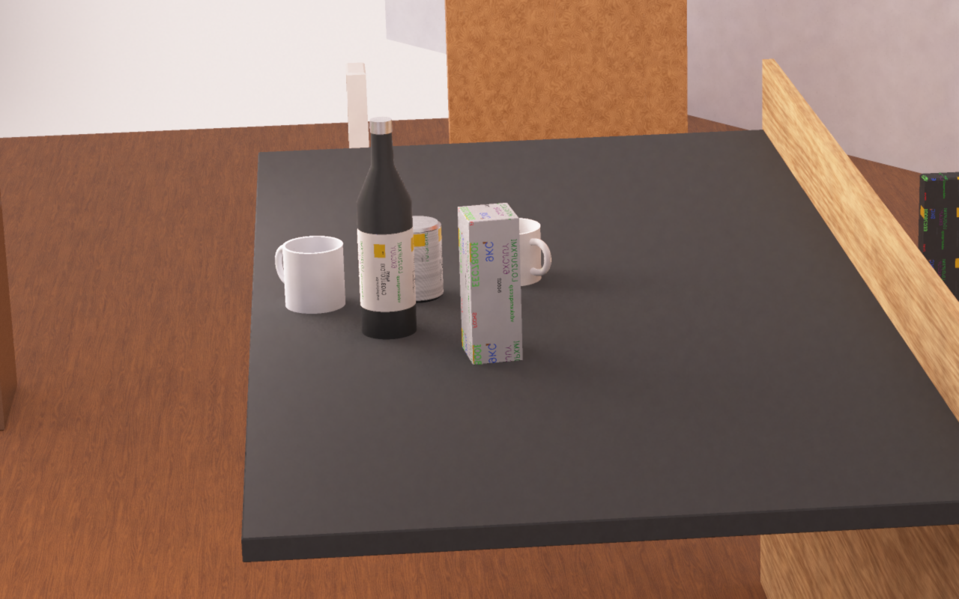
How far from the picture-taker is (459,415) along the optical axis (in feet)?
11.165

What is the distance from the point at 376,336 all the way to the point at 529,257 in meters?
0.312

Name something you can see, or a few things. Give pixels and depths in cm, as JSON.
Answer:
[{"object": "mug", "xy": [312, 274], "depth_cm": 378.9}, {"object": "bottle", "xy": [385, 243], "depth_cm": 364.8}]

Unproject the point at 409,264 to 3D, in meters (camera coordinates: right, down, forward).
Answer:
(-0.096, -0.048, 3.676)

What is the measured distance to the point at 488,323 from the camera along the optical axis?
3567 millimetres

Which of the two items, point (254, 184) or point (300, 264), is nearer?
point (300, 264)

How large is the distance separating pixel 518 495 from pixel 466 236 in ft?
1.675

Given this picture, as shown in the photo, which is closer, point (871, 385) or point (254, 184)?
point (871, 385)

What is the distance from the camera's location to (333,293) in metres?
3.810

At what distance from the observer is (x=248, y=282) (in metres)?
6.813

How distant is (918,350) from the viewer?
11.623 ft

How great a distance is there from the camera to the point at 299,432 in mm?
3361

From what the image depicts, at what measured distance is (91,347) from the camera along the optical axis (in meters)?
6.366

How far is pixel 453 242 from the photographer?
13.509ft

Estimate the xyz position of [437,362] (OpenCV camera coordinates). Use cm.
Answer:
(-5.6, 8.4, 359.4)

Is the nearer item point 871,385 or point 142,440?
point 871,385

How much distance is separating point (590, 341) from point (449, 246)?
49.9 centimetres

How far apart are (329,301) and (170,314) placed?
2.829m
